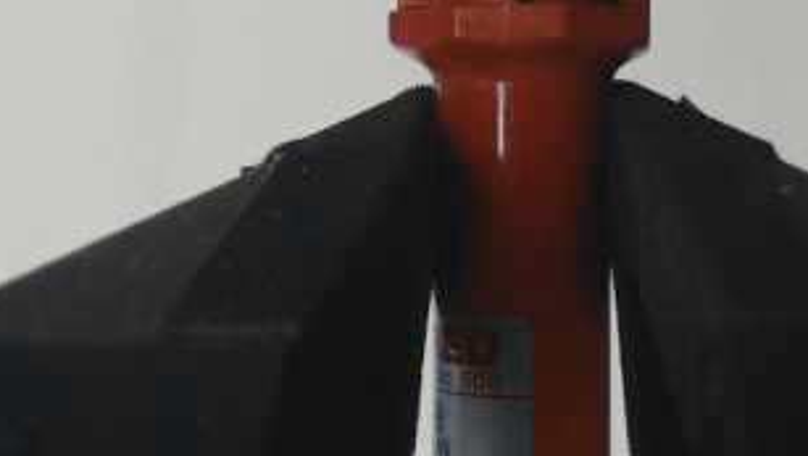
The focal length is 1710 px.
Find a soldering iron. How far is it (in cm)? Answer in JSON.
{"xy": [514, 196], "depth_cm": 15.1}
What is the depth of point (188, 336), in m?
0.082
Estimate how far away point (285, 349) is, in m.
0.080
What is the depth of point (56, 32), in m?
0.301
